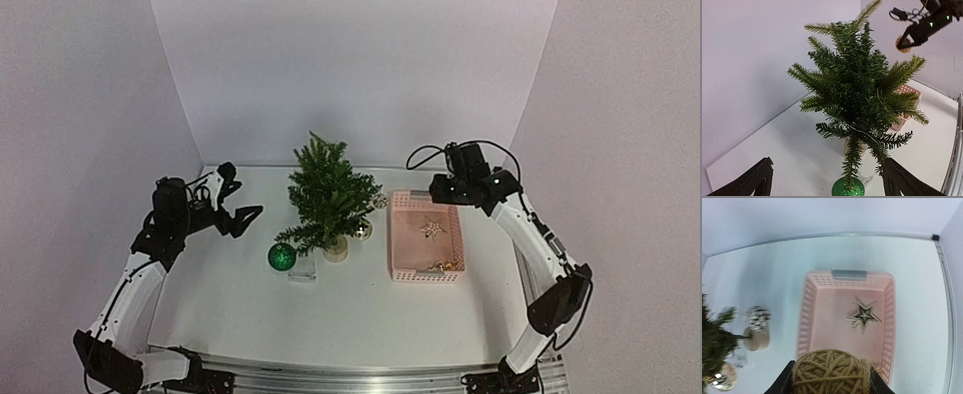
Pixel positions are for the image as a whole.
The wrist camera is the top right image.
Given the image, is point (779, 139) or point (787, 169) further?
point (779, 139)

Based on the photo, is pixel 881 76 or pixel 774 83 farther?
pixel 774 83

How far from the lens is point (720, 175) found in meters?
0.367

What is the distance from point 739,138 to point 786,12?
550 millimetres

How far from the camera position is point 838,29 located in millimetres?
202

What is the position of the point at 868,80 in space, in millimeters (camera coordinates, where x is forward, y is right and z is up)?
(205, 61, 24)

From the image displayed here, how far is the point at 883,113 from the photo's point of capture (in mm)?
201

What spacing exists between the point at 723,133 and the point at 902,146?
0.692 metres

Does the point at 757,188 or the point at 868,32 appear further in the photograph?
the point at 868,32

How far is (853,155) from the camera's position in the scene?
259mm

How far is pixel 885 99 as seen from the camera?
219 millimetres

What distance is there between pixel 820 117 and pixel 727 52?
0.436 m

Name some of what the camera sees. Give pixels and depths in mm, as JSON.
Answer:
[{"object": "green glitter ball", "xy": [848, 188], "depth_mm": 239}, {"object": "brown twine ball", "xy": [905, 42], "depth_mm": 360}]

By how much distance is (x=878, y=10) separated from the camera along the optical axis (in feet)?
2.224

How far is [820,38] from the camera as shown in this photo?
2.061 ft

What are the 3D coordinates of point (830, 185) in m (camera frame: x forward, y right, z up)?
(0.365, 0.006, -0.273)

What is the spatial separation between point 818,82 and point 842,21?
60.3 cm

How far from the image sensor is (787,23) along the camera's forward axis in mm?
468
